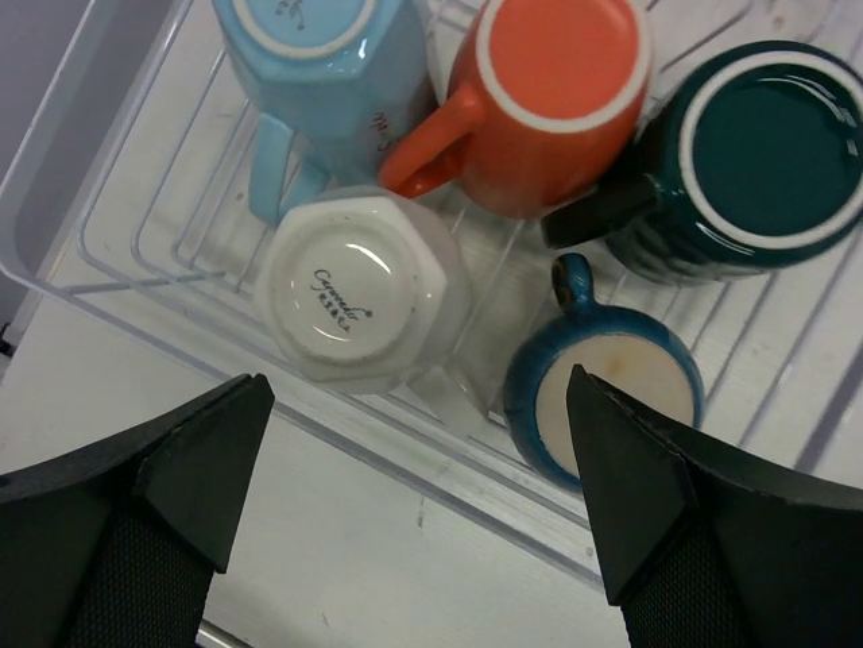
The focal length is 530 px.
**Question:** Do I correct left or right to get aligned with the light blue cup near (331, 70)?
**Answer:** left

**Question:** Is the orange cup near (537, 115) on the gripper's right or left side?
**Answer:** right

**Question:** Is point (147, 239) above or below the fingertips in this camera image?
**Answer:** above

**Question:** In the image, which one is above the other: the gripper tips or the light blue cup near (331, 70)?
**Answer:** the light blue cup near (331, 70)

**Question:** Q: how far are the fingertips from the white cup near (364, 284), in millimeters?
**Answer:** 43 millimeters

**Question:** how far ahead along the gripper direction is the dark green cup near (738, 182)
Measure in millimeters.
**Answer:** 79 millimeters

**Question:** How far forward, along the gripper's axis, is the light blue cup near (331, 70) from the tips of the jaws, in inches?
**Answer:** 3.5 inches

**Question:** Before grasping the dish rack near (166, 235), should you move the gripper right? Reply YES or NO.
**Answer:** NO

